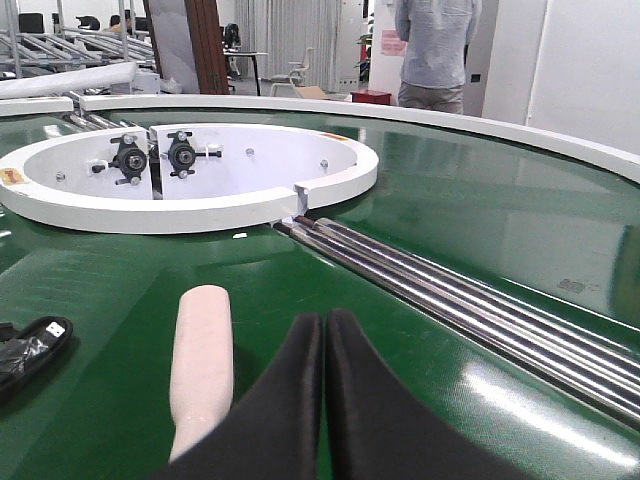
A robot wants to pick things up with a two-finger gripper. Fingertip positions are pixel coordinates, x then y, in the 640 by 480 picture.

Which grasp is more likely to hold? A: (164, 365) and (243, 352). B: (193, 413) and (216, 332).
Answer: A

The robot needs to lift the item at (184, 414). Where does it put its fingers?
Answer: [[156, 390], [250, 380]]

